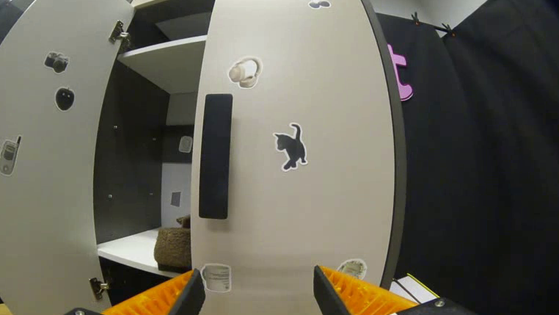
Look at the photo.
Work out which of pixel column 116, row 8 and pixel column 433, row 232 is closer to the camera.
a. pixel column 116, row 8 b. pixel column 433, row 232
Answer: a.
quick q: pixel column 254, row 160 farther from cam than pixel column 151, row 227?
a. Yes b. No
Answer: b.
Where along the depth axis is pixel column 205, row 133, counting from the camera?
a. 26.8 centimeters b. 5.5 centimeters c. 58.8 centimeters d. 12.2 centimeters
Answer: a.
Not the pixel distance, the real one: how far is pixel column 151, row 227 from pixel column 116, row 8?
a. 141.1 centimeters b. 67.1 centimeters c. 31.9 centimeters d. 15.1 centimeters
Answer: b.
I'm wondering how far pixel column 416, row 99 is from pixel column 399, row 269.
a. 66.7 centimeters b. 95.3 centimeters
Answer: a.
how far away is pixel column 416, row 99 from the camera in this shot
a. 121.7 centimeters b. 71.2 centimeters
Answer: b.
Based on this photo, what's the distance between pixel column 205, row 133 and pixel column 433, row 232?
a. 137.4 centimeters b. 80.3 centimeters c. 235.1 centimeters
Answer: b.
